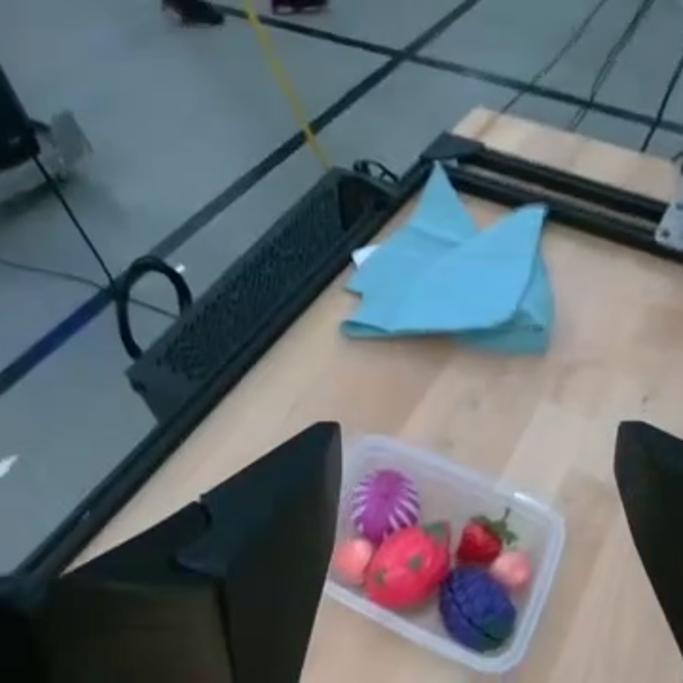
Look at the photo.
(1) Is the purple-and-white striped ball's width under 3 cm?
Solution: no
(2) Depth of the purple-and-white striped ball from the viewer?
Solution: 45.2 cm
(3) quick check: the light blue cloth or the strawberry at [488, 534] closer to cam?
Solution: the strawberry
